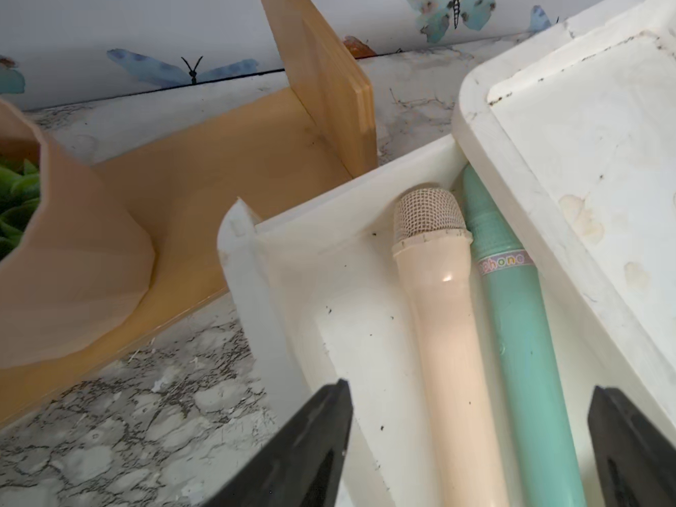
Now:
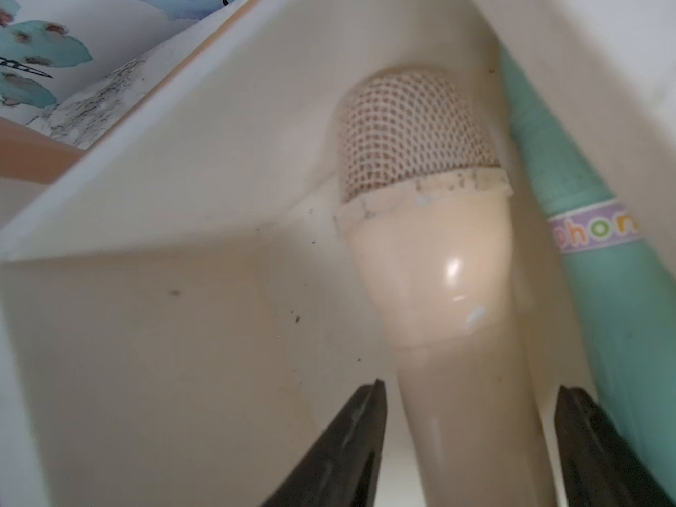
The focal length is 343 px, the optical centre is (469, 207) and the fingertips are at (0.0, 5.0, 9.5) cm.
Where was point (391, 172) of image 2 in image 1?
[434, 226]
